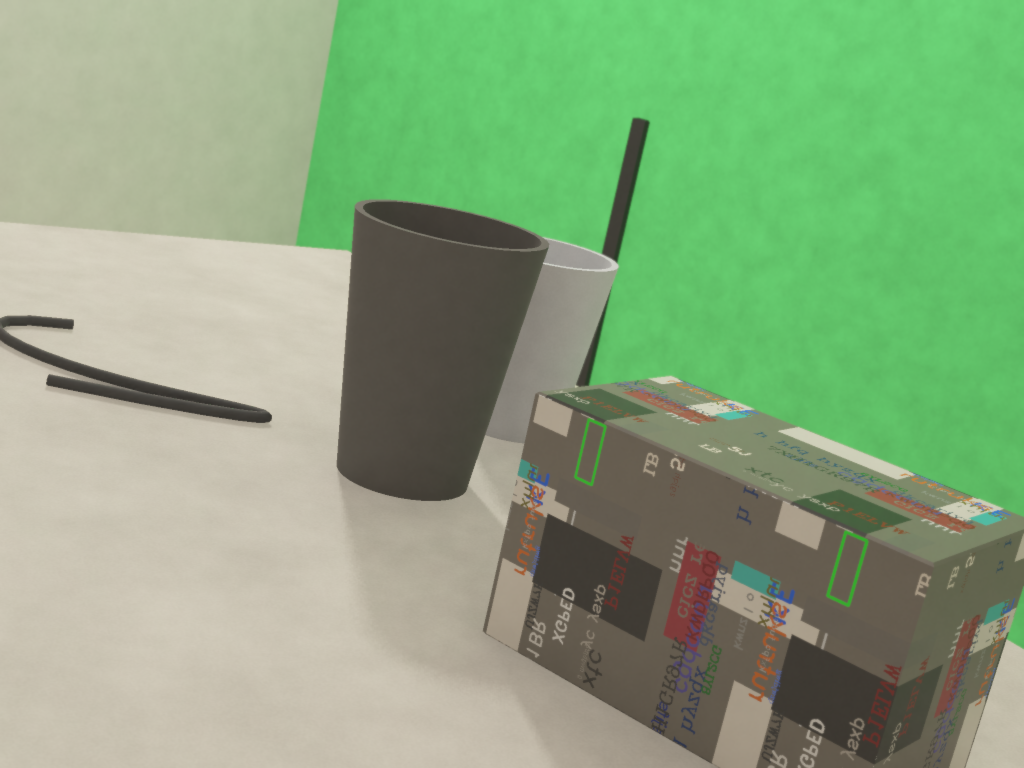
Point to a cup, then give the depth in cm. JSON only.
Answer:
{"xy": [428, 342], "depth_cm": 55.0}

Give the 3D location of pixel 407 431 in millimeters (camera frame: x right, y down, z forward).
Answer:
(-38, 17, 563)

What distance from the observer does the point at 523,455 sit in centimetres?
45.8

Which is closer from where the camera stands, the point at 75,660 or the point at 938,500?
the point at 75,660

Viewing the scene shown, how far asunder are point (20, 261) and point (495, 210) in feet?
9.64

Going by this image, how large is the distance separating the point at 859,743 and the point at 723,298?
2944 millimetres

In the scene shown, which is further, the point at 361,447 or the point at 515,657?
the point at 361,447

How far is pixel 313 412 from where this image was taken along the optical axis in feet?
2.14

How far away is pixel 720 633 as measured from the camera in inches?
16.44

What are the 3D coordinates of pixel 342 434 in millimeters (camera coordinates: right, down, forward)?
(-64, 19, 582)

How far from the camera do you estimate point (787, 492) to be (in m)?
0.41

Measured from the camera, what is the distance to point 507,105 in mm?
3654

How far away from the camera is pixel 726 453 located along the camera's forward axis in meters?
0.43

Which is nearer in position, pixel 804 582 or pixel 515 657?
pixel 804 582

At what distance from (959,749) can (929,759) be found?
0.87 inches

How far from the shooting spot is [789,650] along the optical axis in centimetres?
40.4

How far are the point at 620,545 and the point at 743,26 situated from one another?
2.93 metres

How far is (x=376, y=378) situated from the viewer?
561 mm
